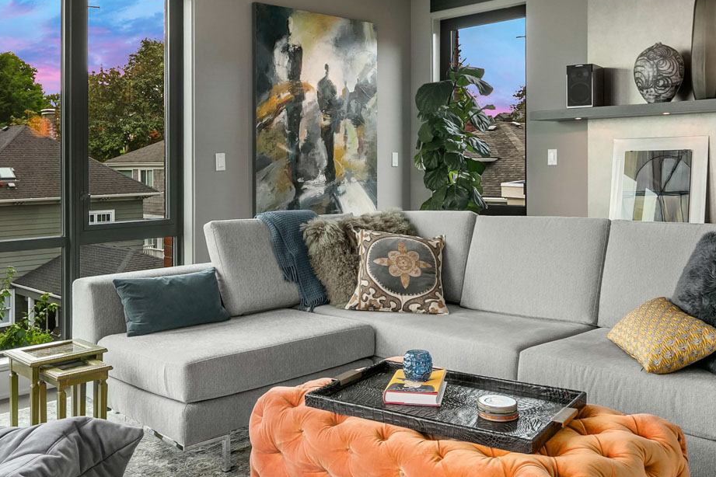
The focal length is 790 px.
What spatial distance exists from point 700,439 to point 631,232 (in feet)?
3.66

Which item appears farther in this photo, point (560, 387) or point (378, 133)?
point (378, 133)

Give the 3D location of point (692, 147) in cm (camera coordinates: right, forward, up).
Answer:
(193, 476, 53)

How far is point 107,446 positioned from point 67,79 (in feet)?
8.84

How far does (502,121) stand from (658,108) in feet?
4.23

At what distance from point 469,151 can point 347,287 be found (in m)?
2.25

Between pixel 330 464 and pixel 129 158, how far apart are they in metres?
2.96

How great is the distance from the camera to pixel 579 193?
17.3 feet

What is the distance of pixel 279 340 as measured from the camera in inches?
123

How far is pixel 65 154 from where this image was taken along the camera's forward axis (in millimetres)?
4227

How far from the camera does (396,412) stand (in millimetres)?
2118

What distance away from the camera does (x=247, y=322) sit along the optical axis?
350cm

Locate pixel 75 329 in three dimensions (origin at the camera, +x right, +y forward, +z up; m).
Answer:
(-1.25, 3.37, -0.40)

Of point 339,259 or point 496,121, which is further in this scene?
point 496,121

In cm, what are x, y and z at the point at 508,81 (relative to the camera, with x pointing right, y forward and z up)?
(107, 579, 112)

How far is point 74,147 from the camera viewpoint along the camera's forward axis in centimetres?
424

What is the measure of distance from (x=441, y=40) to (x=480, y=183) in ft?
4.09

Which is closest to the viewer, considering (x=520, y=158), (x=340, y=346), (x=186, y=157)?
(x=340, y=346)

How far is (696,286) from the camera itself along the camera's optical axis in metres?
2.82

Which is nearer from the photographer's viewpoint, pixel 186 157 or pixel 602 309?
pixel 602 309

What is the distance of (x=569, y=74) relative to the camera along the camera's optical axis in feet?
16.7

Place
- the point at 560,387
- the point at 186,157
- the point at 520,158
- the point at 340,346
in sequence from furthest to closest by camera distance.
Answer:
the point at 520,158 → the point at 186,157 → the point at 340,346 → the point at 560,387

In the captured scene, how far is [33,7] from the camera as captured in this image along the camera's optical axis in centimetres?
415
